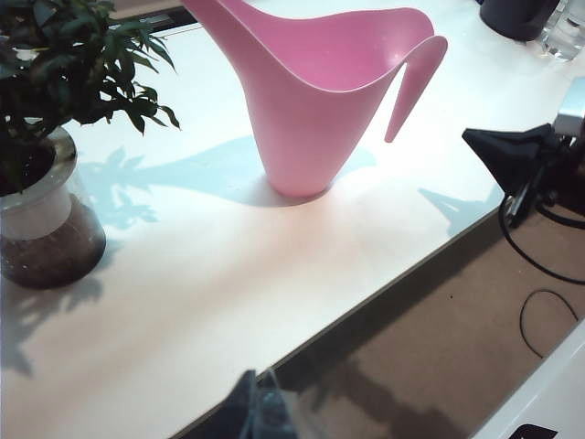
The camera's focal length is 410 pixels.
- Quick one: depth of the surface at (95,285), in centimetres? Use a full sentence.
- The scene depth at the surface at (95,285) is 43.0 centimetres.
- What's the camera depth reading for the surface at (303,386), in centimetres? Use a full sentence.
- The surface at (303,386) lies at roughly 110.1 centimetres from the camera.
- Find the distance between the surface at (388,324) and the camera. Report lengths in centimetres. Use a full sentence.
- Along the camera's viewing axis, the surface at (388,324) is 123.6 centimetres out.
